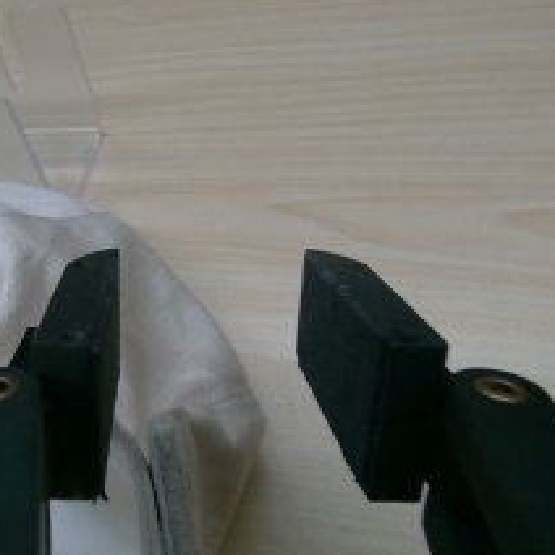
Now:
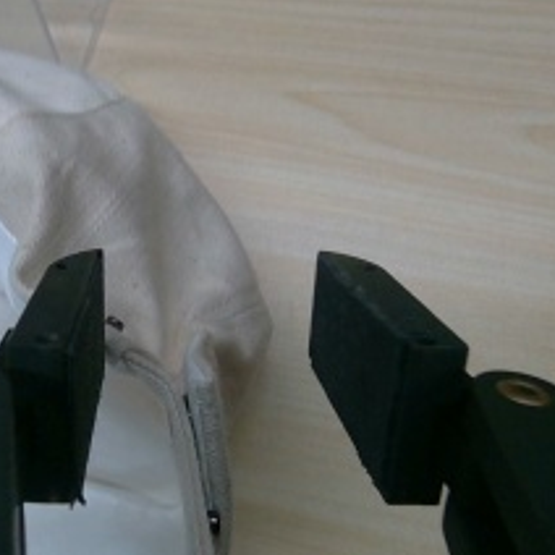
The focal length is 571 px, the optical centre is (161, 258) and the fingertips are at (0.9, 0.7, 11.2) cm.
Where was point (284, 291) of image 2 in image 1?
[278, 393]
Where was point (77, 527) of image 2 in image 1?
out of view
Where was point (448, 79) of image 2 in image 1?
[424, 180]
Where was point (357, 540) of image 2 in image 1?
out of view
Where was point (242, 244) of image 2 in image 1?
[228, 341]
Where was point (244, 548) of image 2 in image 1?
out of view
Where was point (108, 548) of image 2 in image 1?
out of view
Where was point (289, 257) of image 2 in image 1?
[282, 358]
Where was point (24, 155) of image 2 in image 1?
out of view
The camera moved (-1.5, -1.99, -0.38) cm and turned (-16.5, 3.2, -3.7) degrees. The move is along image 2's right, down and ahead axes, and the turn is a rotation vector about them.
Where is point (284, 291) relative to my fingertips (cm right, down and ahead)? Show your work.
Match in image 1: (278, 393)
Lens distortion: small
With the camera's turn undone = (278, 393) rotated by (16.5, -3.2, 3.7) degrees = (239, 232)
Shift in y = 232 - 291 = -59 px
Pixels from centre = 232 - 258 = -26 px
Depth = (focal length * move down - pixels from centre * move ahead) / shift = (571 * (-1.99) - (-26) * (-0.38)) / (-59) = (-1136.29 - 9.88) / (-59) = -1146.17 / (-59) = 19.4 cm
Right of the camera = (x - centre x) * depth / focal length = (284 - 161) * 19.4 / 571 = 4.2 cm
Down from the camera = (y - centre y) * depth / focal length = (291 - 258) * 19.4 / 571 = 1.1 cm
Offset = (right, down, depth) - fingertips = (4.2, 1.1, 19.4) - (0.9, 0.7, 11.2) = (3.3, 0.4, 8.2) cm
Would the fingertips close on that exact spot? no
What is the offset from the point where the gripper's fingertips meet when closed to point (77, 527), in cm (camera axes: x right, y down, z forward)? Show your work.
Match in image 1: out of view, so can't triangulate
Depth by eye ~ 14.8 cm
Right of the camera = (x - centre x) * depth / focal length = (77 - 161) * 14.8 / 571 = -2.2 cm
Down from the camera = (y - centre y) * depth / focal length = (527 - 258) * 14.8 / 571 = 7.0 cm
Offset = (right, down, depth) - fingertips = (-2.2, 7.0, 14.8) - (0.9, 0.7, 11.2) = (-3.1, 6.3, 3.6) cm
Would the fingertips close on that exact spot? no
